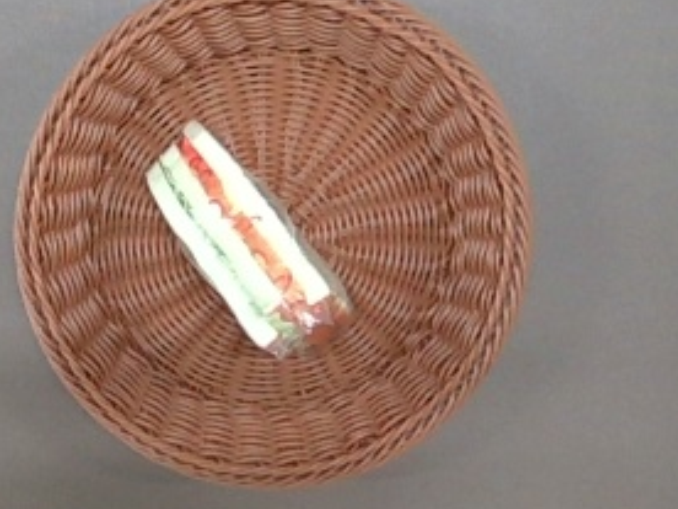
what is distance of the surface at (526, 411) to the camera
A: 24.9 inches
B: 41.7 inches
A
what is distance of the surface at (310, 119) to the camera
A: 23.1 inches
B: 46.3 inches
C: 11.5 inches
A
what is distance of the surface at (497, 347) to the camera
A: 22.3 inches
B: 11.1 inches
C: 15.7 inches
A
